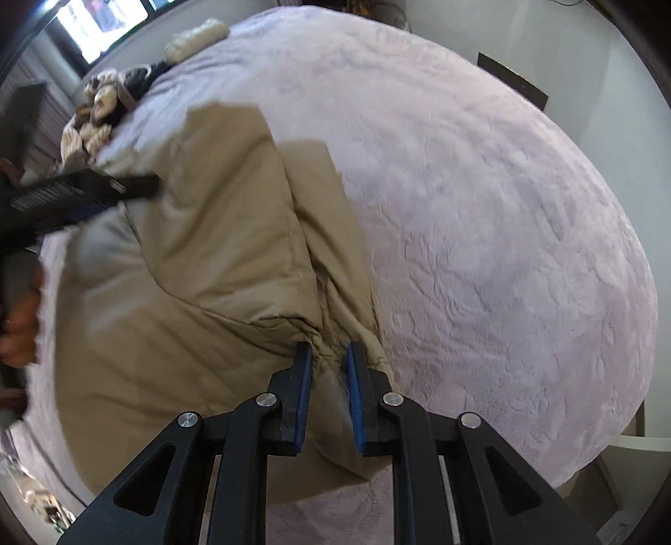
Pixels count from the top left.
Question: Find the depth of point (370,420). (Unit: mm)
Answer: 74 mm

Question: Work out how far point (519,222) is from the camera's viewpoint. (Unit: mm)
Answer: 169 mm

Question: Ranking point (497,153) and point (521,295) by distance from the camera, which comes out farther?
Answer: point (497,153)

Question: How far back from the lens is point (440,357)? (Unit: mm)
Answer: 156 mm

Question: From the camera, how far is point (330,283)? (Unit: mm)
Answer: 137 mm

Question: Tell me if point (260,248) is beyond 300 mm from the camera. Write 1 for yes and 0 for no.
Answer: 0

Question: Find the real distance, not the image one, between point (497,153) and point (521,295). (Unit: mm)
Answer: 149 mm

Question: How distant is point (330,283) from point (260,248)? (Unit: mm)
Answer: 42 mm

